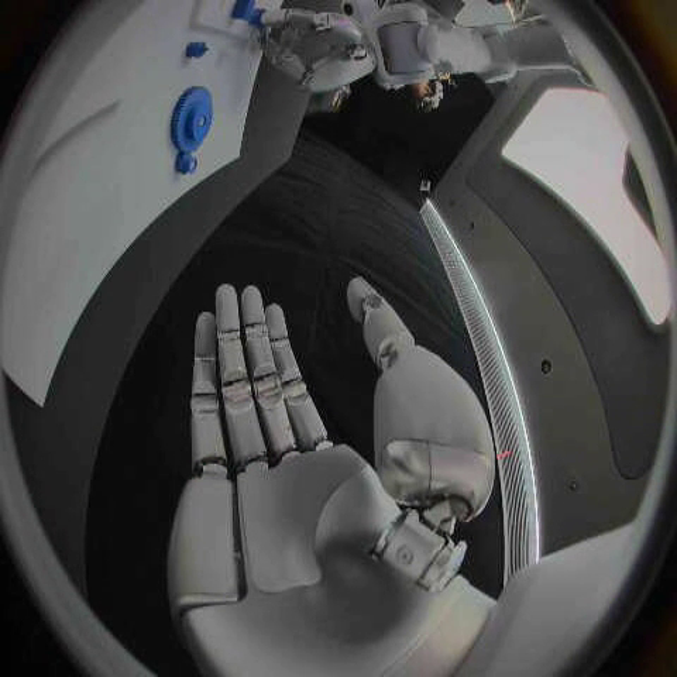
The surface at (491, 329) appears at a camera distance of 1.35 metres.
From the surface at (491, 329) to the surface at (466, 157) it is 2.26 metres.
The z-distance from the camera to the surface at (473, 333) is 1.54 metres.
Ranking the surface at (466, 157) and the surface at (432, 303) by depth, the farther comes out as the surface at (466, 157).
distance from the surface at (426, 298) to the surface at (423, 186) is roughly 2.35 metres
The distance between the camera and the surface at (432, 308) comes out to 1.37 metres.
Straight-line distance, the surface at (432, 308) to the surface at (473, 333): 0.61 metres.
As far as I can tell, the surface at (426, 298) is 1.40 metres from the camera.
